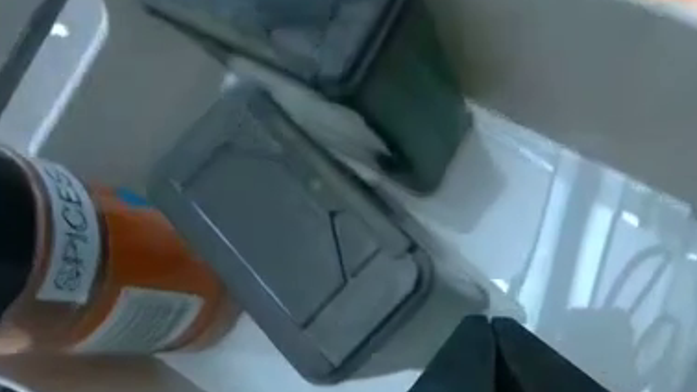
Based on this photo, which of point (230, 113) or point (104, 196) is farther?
point (104, 196)

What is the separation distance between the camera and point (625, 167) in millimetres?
162

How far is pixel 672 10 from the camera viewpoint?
0.101 metres

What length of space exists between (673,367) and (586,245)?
0.042 m

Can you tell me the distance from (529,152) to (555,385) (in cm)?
11.6

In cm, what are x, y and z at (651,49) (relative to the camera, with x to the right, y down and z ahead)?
(6.0, -2.9, 11.3)

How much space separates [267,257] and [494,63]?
8.1 centimetres

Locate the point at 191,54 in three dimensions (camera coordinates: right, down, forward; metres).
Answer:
(-0.048, -0.044, 0.202)

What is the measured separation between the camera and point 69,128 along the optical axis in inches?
7.11

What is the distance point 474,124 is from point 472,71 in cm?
2.4

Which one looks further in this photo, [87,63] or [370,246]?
[87,63]

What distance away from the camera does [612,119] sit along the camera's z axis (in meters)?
0.145

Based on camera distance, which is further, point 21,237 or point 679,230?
point 679,230

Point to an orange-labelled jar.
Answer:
(43, 261)

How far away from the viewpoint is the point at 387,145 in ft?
0.473

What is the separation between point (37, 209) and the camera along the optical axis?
125mm

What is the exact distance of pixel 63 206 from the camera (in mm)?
132

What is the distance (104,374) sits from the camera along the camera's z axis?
17.4 cm
